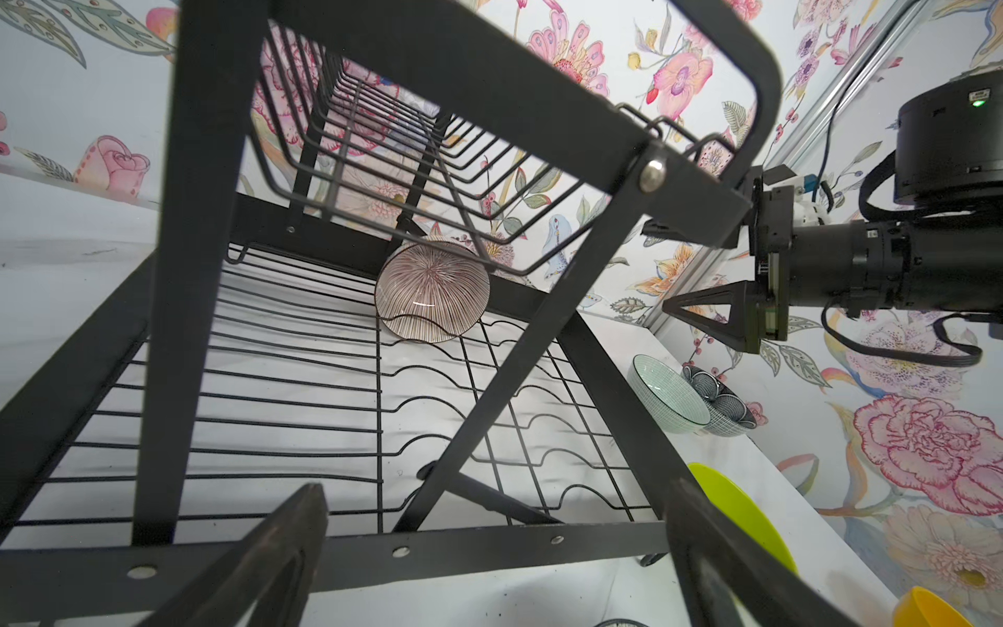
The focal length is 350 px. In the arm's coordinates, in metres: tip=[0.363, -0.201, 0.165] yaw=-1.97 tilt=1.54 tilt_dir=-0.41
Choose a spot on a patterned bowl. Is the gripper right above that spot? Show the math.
Patterned bowl: pixel (433, 288)
Going straight down, the gripper lands: below the image
Offset right in the image ~ -0.022 m
Offset up in the image ~ 0.301 m
Image right, in the arm's axes = (cos(yaw), sin(yaw)) = (cos(-1.97), sin(-1.97)) = (-0.389, -0.921)
Image up, in the arm's axes = (-sin(yaw), cos(yaw)) = (0.921, -0.389)
Move = offset right * image right + offset up * image up = -0.022 * (-0.389, -0.921) + 0.301 * (0.921, -0.389) = (0.286, -0.097) m
Target = tip + move = (0.363, -0.201) + (0.286, -0.097) = (0.649, -0.298) m
Length of the move = sqrt(0.286**2 + (-0.097)**2) = 0.302 m
Lined up (within 0.02 m)? 0.302 >= 0.02, so no
